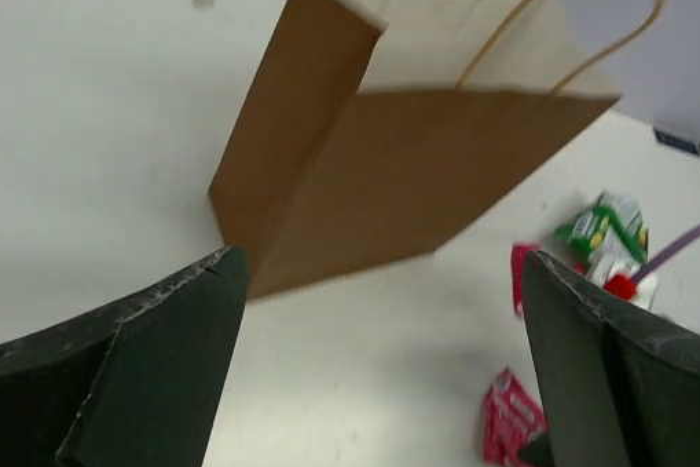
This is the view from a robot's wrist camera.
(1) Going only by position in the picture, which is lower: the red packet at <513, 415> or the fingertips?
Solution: the red packet at <513, 415>
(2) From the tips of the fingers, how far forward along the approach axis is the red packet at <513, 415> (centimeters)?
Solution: 8.4 centimeters
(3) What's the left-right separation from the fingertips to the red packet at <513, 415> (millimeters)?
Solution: 111 millimeters to the right
